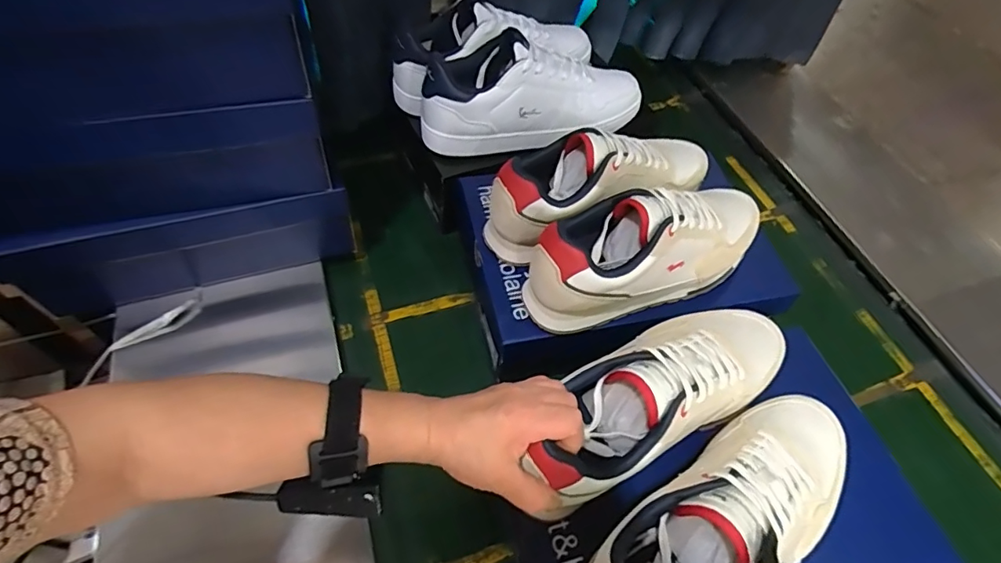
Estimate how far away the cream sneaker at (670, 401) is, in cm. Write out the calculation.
Opposite edges: (524, 469), (772, 320)
True span across the line of sight ≈ 24.2 cm
Span in pixels = √((772 − 524)² + (469 − 320)²) = 289 px
Focal length ≈ 510 px
Distance from the camera = focal length × true span ÷ span in pixels = 510 × 24.2 ÷ 289 = 42.7 cm
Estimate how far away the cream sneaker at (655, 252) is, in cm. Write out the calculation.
Opposite edges: (523, 287), (759, 211)
True span across the line of sight ≈ 25.4 cm
Span in pixels = √((759 − 523)² + (287 − 211)²) = 248 px
Distance from the camera = focal length × true span ÷ span in pixels = 510 × 25.4 ÷ 248 = 52.2 cm
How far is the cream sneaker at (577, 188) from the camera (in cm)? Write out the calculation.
Opposite edges: (485, 242), (700, 147)
True span across the line of sight ≈ 26.3 cm
Span in pixels = √((700 − 485)² + (242 − 147)²) = 235 px
Distance from the camera = focal length × true span ÷ span in pixels = 510 × 26.3 ÷ 235 = 57.1 cm
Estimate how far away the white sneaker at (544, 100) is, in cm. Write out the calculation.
Opposite edges: (420, 117), (640, 88)
True span across the line of sight ≈ 28.6 cm
Span in pixels = √((640 − 420)² + (117 − 88)²) = 222 px
Distance from the camera = focal length × true span ÷ span in pixels = 510 × 28.6 ÷ 222 = 65.7 cm
